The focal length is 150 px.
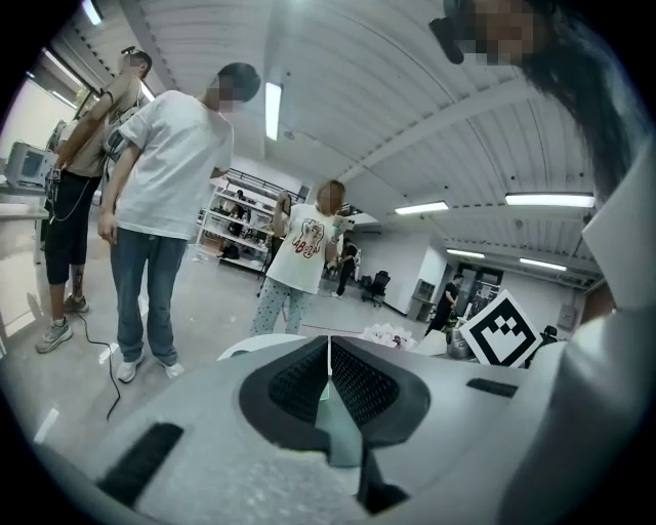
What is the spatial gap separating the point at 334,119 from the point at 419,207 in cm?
211.5

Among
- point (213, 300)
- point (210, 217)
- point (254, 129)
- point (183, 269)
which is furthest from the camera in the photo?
point (210, 217)

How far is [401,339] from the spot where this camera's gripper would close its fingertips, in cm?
35.2

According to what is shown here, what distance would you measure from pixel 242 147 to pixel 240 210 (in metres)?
1.619

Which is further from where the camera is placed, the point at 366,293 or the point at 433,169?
the point at 366,293

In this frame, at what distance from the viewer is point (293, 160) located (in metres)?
3.254

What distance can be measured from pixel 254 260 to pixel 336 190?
3.046 metres

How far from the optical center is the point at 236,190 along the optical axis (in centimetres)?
315.6

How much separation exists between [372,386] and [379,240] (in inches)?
221.60

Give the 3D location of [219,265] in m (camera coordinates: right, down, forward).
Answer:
(-2.188, 0.080, 2.754)

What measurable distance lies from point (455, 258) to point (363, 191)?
4.374 metres

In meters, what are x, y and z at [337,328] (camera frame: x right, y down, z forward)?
(0.138, 0.990, 2.152)

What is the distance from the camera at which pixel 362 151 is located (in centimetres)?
230.1

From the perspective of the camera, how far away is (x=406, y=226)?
4474 mm

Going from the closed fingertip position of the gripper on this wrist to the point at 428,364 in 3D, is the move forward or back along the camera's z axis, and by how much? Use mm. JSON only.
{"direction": "back", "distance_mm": 53}

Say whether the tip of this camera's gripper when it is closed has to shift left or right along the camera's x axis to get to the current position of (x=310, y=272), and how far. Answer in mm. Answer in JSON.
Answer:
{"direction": "left", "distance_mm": 130}

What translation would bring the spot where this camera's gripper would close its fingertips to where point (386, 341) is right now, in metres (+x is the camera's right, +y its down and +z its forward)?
(0.145, 0.158, 0.253)

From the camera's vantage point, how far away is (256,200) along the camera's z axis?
314.1cm

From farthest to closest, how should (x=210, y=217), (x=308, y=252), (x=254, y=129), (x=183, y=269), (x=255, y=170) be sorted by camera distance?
(x=255, y=170)
(x=210, y=217)
(x=254, y=129)
(x=183, y=269)
(x=308, y=252)

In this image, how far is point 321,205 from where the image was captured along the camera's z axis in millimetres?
965

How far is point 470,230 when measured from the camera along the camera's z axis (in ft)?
9.980

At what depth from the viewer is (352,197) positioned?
4.184 meters

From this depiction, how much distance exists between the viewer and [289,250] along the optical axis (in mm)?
979

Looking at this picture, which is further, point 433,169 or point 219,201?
point 219,201

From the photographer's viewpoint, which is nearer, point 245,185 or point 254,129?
point 254,129

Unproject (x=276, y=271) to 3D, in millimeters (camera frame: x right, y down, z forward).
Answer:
(-346, 67, 998)

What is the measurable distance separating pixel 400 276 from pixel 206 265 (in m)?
5.040
